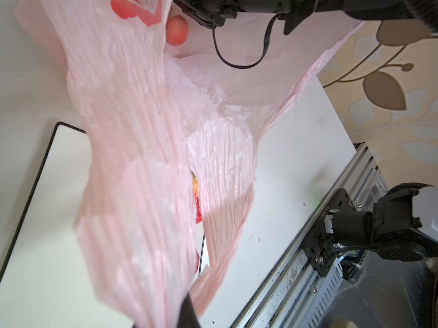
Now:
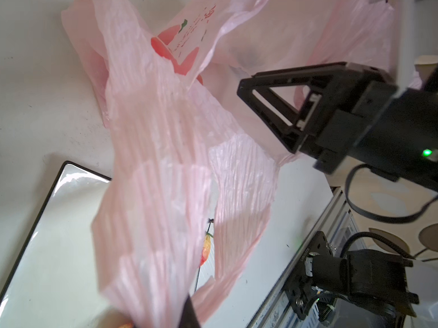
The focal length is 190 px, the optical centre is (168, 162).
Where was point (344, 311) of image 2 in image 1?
[371, 269]
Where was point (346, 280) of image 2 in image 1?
[370, 232]
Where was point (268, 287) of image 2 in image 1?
[283, 245]
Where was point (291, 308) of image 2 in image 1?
[310, 265]
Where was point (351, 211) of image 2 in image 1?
[378, 167]
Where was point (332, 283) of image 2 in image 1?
[355, 238]
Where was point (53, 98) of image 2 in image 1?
[42, 65]
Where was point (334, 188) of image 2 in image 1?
[357, 145]
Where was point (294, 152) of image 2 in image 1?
moved
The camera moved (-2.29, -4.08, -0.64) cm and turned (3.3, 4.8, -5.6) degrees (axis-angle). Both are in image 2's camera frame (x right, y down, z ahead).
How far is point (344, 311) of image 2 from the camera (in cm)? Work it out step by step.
Match in image 1: (371, 269)
Lens distortion: small, but non-square pixels can throw off triangulation
Depth by eye ≈ 44.9 cm
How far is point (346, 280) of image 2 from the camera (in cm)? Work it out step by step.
Match in image 1: (370, 232)
Lens distortion: small, but non-square pixels can throw off triangulation
Depth by eye ≈ 34.3 cm
